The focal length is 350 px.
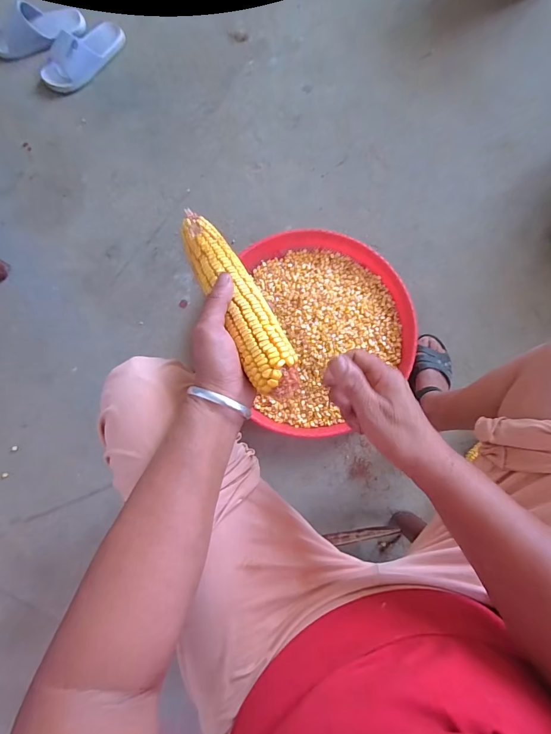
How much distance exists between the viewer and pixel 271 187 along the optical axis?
88.9 centimetres

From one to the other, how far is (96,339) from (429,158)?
95.1 cm

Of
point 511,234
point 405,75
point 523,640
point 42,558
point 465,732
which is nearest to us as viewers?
point 465,732

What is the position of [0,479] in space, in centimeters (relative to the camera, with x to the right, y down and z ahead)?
(-61.3, 25.0, 77.9)

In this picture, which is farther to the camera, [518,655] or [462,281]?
[462,281]

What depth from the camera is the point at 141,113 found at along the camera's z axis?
935 millimetres

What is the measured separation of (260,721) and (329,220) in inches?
35.79

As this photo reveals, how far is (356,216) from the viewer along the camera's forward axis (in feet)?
2.927

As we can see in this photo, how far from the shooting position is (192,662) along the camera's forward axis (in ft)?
1.092

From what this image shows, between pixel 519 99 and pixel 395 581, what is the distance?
3.959 ft

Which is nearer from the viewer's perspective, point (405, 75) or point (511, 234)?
point (511, 234)

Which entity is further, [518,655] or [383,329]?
[383,329]

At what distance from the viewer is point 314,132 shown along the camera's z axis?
90.4 centimetres

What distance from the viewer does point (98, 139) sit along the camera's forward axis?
3.035 ft

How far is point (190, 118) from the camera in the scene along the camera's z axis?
3.043 feet

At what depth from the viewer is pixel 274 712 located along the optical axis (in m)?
0.286

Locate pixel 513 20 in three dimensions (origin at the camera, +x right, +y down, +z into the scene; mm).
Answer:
(677, -987, 997)

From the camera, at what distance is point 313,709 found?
0.887 feet

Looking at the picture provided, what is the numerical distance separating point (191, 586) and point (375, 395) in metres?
0.212

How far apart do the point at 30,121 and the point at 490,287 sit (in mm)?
1257

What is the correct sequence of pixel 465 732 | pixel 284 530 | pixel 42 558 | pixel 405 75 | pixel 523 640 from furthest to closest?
pixel 405 75, pixel 42 558, pixel 284 530, pixel 523 640, pixel 465 732

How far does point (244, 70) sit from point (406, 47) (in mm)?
431

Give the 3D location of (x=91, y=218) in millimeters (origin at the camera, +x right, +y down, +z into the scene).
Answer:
(-457, -369, 871)
